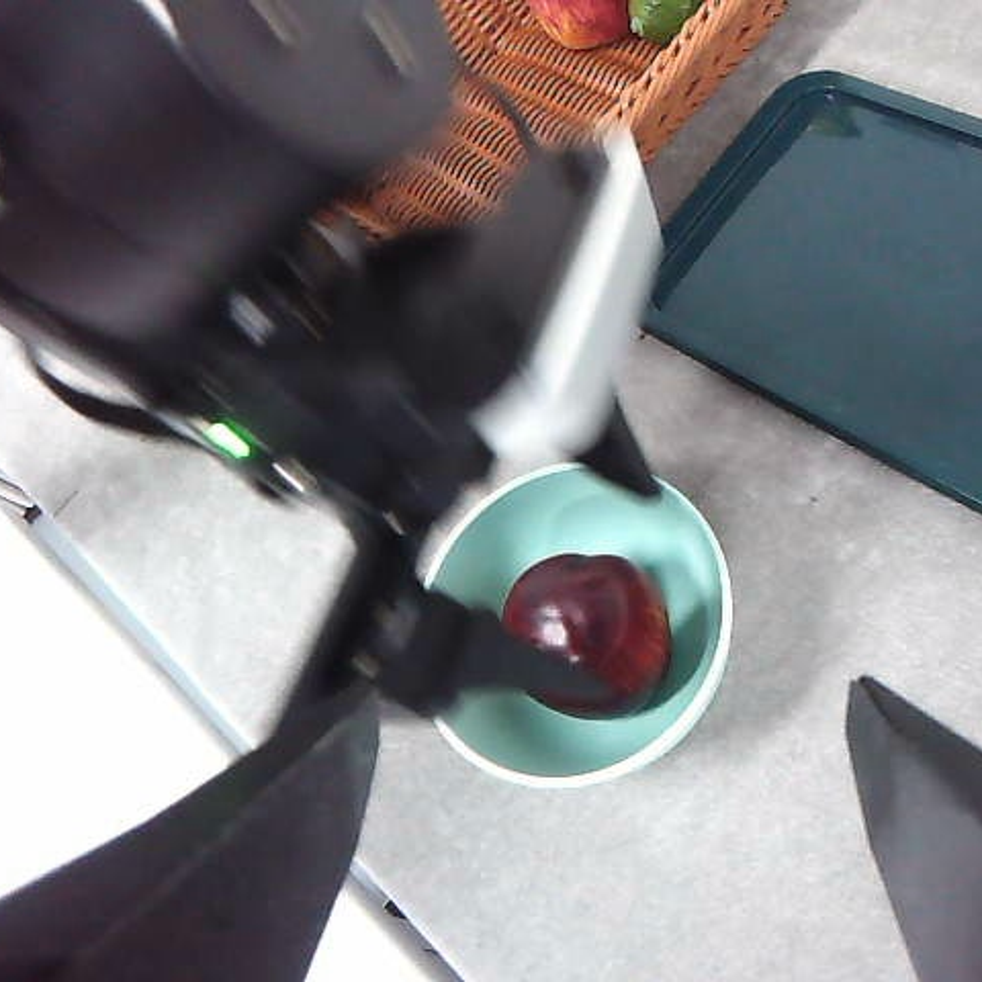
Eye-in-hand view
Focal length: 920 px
Where do I need to move, side to side and up and down, to be pointing at the dark flat tray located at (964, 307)?
A) right: 148 millimeters, then up: 2 millimeters
B) left: 148 millimeters, then up: 2 millimeters

A

What advance is still needed to bring the fingertips level with the teal bowl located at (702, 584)?
A) 116 millimeters
B) 208 millimeters

B

how far left or right do the fingers have to go to be in line with the plum
Use millimetres.

Left: 8 millimeters.

How far does the arm still need to advance before the fingertips are even with the dark flat tray?
A) 1059 millimeters
B) 285 millimeters
C) 550 millimeters
D) 2041 millimeters

B

is the teal bowl more right than the gripper fingers
A) Yes
B) No

A

